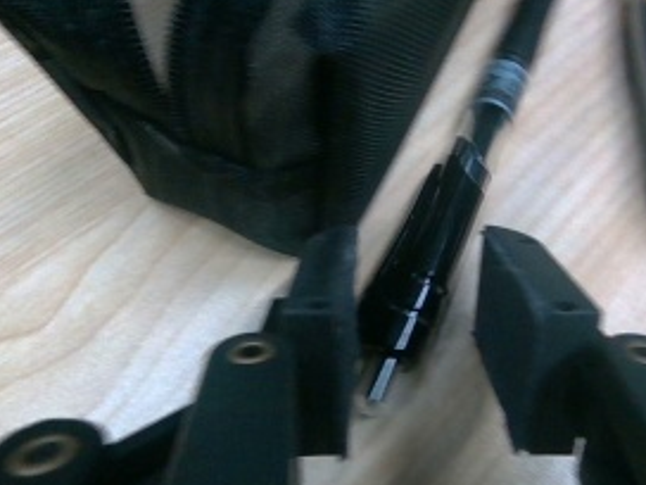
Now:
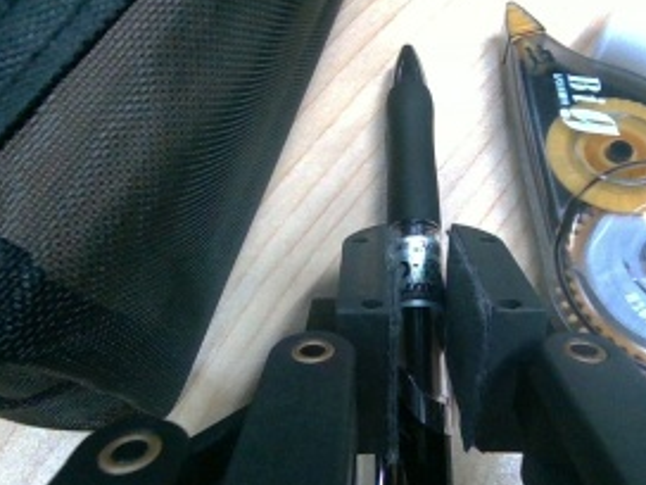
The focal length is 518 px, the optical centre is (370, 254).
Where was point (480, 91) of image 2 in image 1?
[601, 31]
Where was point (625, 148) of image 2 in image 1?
out of view
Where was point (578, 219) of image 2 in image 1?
out of view
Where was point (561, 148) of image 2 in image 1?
out of view
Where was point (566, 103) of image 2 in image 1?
out of view
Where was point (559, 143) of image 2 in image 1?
out of view
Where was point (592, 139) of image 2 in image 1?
out of view
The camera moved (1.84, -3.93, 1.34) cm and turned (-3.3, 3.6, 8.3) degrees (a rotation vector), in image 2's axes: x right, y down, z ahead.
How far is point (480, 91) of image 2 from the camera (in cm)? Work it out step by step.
Same point in image 1: (601, 31)
Lens distortion: small
Corrected for the turn = (601, 31) rotated by (3.3, -3.6, -8.3) degrees = (533, -29)
Shift in y = -29 − 91 = -120 px
Pixels from centre = -29 − 254 = -283 px
Depth = (focal length × move down − pixels from centre × move ahead) / shift = (518 × (-3.93) − (-283) × 1.34) / (-120) = (-2035.74 − (-379.22)) / (-120) = -1656.52 / (-120) = 13.8 cm
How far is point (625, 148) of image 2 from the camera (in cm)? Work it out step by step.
Same point in image 1: out of view, so can't triangulate
Estimated depth ≈ 11.1 cm
